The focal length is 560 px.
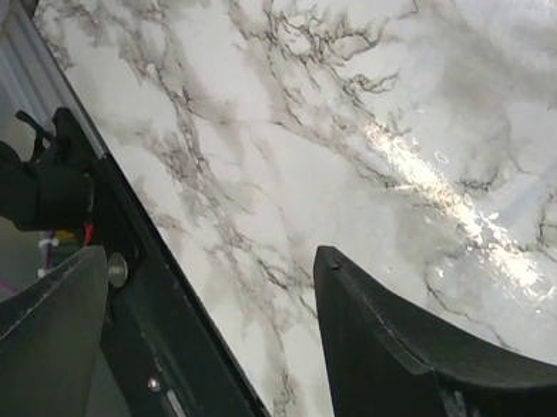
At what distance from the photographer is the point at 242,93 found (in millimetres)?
390

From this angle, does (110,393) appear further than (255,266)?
Yes

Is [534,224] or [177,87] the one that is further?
[177,87]

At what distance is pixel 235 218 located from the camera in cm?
39.6

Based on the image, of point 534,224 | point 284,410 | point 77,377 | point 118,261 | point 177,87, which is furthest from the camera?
point 118,261

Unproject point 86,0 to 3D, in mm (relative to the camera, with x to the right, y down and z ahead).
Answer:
(-188, -204, 525)

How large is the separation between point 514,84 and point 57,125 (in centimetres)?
43.5

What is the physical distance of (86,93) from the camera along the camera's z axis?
1.727 feet

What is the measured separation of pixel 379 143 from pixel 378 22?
6.9 cm

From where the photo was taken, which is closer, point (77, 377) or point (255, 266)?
point (77, 377)

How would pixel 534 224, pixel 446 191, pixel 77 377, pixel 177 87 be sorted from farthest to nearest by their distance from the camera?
1. pixel 177 87
2. pixel 446 191
3. pixel 534 224
4. pixel 77 377

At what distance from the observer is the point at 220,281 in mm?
408

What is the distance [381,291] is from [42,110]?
21.99 inches

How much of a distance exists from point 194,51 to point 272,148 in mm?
112

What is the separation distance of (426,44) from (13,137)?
1.663 ft

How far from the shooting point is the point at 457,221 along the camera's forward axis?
0.961ft

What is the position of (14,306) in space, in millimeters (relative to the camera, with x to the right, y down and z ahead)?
(-48, 18, 99)

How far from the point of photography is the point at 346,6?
13.10 inches

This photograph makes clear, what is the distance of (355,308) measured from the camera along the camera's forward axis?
102 mm

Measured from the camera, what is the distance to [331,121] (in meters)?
0.34

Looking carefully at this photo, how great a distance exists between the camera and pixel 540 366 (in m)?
0.08

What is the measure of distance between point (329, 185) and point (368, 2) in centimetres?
11.0

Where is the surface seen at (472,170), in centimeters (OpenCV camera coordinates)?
(9.6, -2.0, 28.7)
